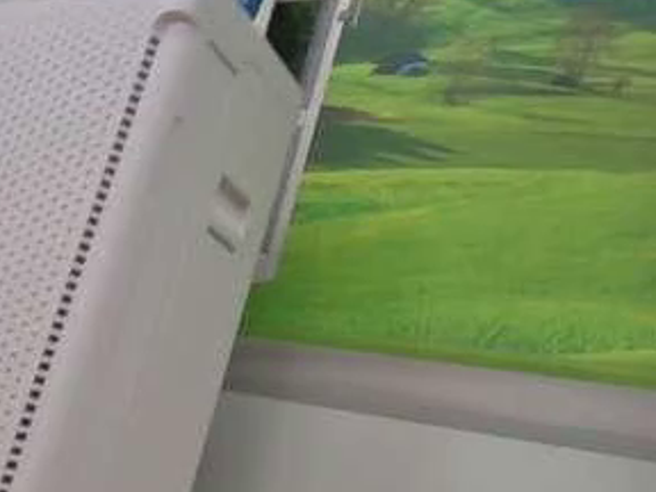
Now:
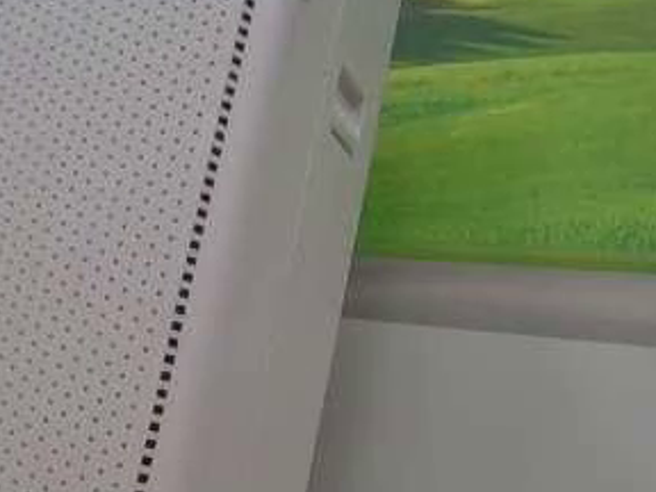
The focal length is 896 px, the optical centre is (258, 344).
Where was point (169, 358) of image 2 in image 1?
[26, 422]
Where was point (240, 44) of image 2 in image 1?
[114, 157]
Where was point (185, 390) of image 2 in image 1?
[39, 452]
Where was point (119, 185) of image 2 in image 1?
[6, 270]
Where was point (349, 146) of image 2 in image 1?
[231, 244]
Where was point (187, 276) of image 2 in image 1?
[48, 352]
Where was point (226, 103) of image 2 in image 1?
[97, 206]
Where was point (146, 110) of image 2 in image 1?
[35, 208]
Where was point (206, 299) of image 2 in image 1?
[64, 373]
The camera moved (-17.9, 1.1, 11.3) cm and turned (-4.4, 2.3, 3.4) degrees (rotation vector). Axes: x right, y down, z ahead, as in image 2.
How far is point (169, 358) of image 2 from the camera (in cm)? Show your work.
In image 1: (26, 422)
Lens distortion: small
With the camera's turn undone = (26, 422) rotated by (4.4, -2.3, -3.4) degrees = (-9, 368)
Shift in x = -9 − 169 = -178 px
Pixels from centre = -9 − 258 = -267 px
Depth = (focal length × move right − pixels from centre × move ahead) / shift = (896 × (-17.9) − (-267) × 11.3) / (-178) = (-16038.4 − (-3017.1)) / (-178) = -13021.3 / (-178) = 73.2 cm
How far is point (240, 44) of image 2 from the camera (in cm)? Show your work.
In image 1: (114, 157)
Lens distortion: small
With the camera's turn undone = (114, 157) rotated by (4.4, -2.3, -3.4) degrees = (60, 92)
Shift in x = 60 − 240 = -180 px
Pixels from centre = 60 − 258 = -198 px
Depth = (focal length × move right − pixels from centre × move ahead) / shift = (896 × (-17.9) − (-198) × 11.3) / (-180) = (-16038.4 − (-2237.4)) / (-180) = -13801 / (-180) = 76.7 cm
